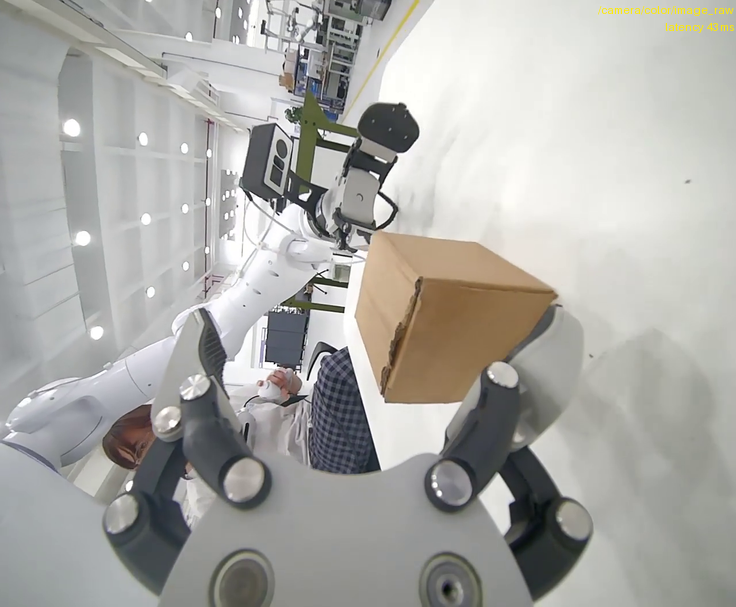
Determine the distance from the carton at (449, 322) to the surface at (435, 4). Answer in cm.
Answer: 41.6 cm.
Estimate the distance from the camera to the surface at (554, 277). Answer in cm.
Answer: 14.1 cm.
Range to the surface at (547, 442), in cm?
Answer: 13.5 cm.
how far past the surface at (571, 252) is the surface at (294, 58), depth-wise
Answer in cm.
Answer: 422.0 cm.
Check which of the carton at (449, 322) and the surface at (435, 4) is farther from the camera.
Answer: The surface at (435, 4).
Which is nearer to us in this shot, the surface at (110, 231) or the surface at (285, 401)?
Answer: The surface at (285, 401).
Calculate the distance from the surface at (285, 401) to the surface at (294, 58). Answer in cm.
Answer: 556.9 cm.
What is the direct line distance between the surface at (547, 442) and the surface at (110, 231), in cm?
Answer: 621.2 cm.
